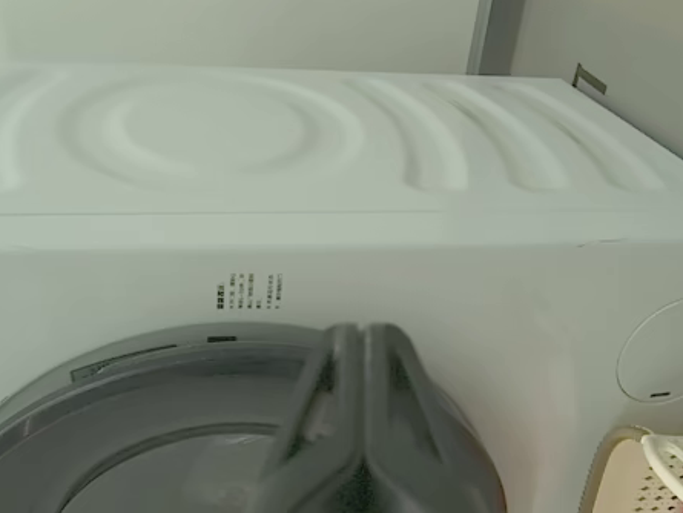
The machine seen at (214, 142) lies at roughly 640 mm from the camera.
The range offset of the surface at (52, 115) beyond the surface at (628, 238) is 162 mm.
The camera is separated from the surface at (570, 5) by 972 mm.
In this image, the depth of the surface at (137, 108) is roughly 713 mm.
